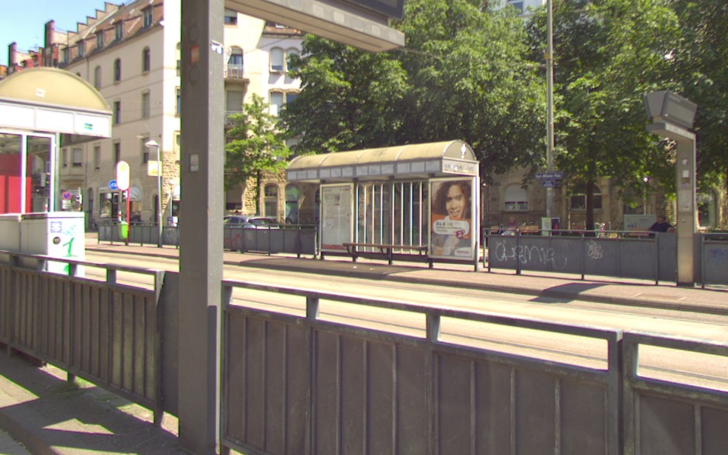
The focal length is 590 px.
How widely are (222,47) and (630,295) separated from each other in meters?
8.22

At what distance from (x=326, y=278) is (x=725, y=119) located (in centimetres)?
1242

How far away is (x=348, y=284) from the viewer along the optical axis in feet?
41.5

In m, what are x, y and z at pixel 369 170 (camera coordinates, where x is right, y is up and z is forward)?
(0.13, 1.31, 13.83)

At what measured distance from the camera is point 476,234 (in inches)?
525

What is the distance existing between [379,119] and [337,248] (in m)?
12.4

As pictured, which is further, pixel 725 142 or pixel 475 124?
pixel 475 124

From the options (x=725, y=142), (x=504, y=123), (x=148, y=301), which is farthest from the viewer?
(x=504, y=123)

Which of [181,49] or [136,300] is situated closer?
[181,49]

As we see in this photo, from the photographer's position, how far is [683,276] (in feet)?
34.5

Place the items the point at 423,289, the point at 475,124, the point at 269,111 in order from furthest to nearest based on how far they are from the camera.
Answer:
1. the point at 269,111
2. the point at 475,124
3. the point at 423,289

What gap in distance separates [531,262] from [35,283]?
9785 millimetres

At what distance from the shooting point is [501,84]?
887 inches

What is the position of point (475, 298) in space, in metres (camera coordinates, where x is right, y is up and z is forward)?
(1.96, -1.20, 10.43)

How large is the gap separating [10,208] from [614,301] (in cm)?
854

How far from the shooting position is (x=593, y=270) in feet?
38.1

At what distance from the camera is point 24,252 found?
559cm

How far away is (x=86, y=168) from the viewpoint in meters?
53.3

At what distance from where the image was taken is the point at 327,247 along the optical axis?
658 inches

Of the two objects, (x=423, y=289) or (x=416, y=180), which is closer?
(x=423, y=289)

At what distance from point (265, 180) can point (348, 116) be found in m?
16.2

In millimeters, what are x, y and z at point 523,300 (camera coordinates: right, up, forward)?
(2718, -1200, 10112)

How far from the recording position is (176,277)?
1409cm
